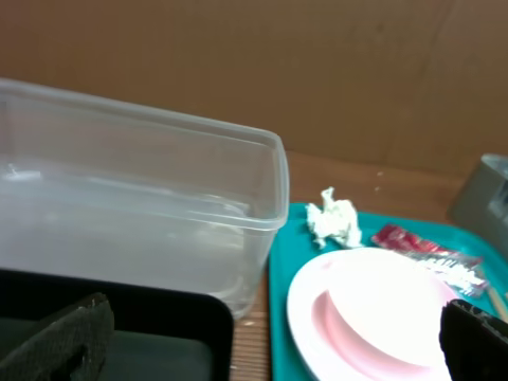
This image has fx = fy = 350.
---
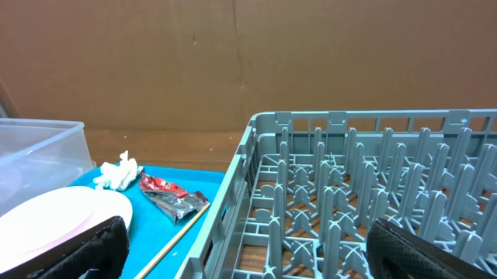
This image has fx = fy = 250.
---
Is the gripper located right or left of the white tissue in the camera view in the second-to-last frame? left
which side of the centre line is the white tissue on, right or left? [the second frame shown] left
